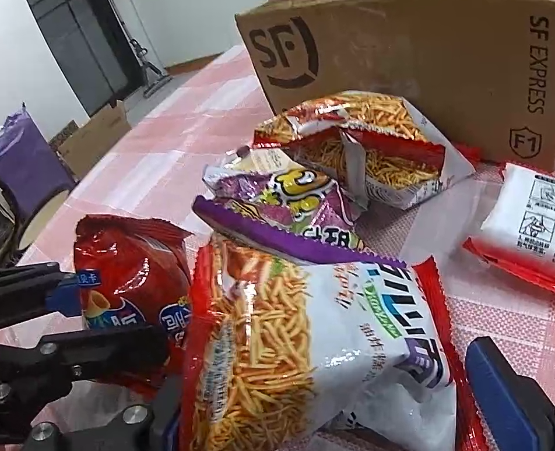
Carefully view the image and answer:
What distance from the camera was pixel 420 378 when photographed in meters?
0.10

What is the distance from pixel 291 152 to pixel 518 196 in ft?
0.39

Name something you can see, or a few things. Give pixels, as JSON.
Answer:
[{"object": "foil snack bags", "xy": [317, 350]}]

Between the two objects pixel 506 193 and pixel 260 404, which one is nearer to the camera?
pixel 260 404

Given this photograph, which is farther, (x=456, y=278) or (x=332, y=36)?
(x=332, y=36)

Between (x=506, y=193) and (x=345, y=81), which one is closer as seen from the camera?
(x=506, y=193)

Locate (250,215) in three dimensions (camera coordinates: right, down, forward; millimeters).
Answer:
(-12, -5, 165)

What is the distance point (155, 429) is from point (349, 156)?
0.14 metres

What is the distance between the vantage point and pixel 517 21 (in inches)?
5.00

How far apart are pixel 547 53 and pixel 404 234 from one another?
0.431 feet

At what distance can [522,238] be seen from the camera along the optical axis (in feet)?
0.44

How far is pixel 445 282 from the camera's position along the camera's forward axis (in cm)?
16.3

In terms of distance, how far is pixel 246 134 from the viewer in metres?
0.35

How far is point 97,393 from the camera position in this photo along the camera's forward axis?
20.3 cm

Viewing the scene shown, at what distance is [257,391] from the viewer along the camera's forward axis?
0.256 feet

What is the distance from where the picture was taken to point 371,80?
220mm

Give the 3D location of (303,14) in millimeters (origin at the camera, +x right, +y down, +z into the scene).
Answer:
(10, -141, 210)

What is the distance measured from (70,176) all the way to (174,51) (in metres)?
1.87
